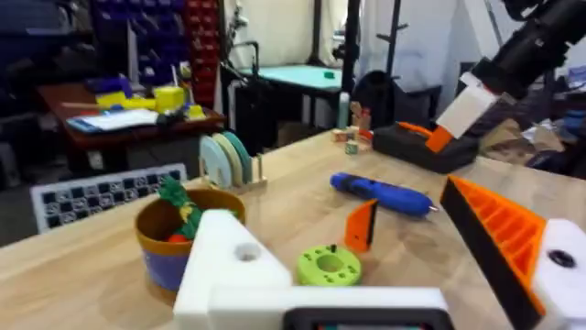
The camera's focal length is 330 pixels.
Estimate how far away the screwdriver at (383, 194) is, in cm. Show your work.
True size ≈ 21.2 cm
Edge pixels: (330, 178), (436, 210)
Size in pixels = √((436 - 330)² + (210 - 178)²) = 111 px
Depth = focal length · true size / size in pixels = 330 · 21.2 / 111 = 63.0 cm
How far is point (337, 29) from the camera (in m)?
2.988
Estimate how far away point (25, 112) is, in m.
3.148
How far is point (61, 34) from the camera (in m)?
3.359
